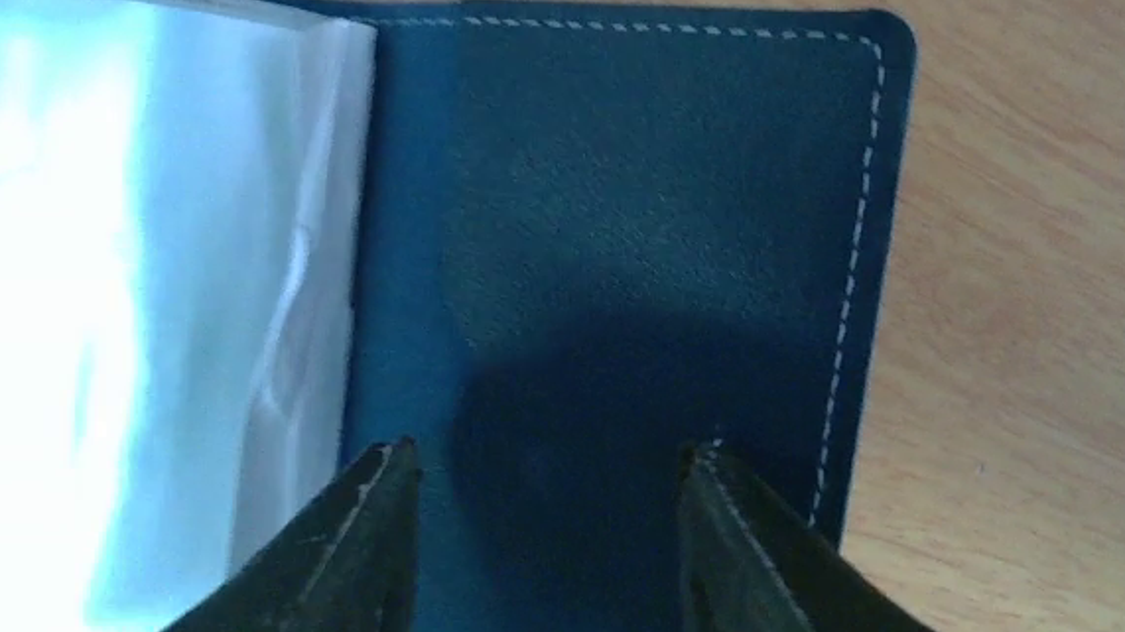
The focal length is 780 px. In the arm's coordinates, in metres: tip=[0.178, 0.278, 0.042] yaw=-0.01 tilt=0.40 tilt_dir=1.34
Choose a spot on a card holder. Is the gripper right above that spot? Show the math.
Card holder: pixel (627, 256)
Going straight down, the gripper lands at: (530, 409)
Gap right in the image ≈ 0.016 m
Gap up in the image ≈ 0.024 m
Image right, in the arm's axes = (cos(yaw), sin(yaw)) = (cos(-0.01), sin(-0.01)) = (1.000, -0.010)
Image up, in the arm's axes = (-sin(yaw), cos(yaw)) = (0.010, 1.000)
Move = gap right · image right + gap up · image up = 0.016 · (1.000, -0.010) + 0.024 · (0.010, 1.000) = (0.016, 0.024) m
Goal = tip + move = (0.178, 0.278) + (0.016, 0.024) = (0.194, 0.302) m
Distance to move = √(0.016² + 0.024²) = 0.029 m
Lined up (within 0.02 m)? 0.029 ≥ 0.02, so no
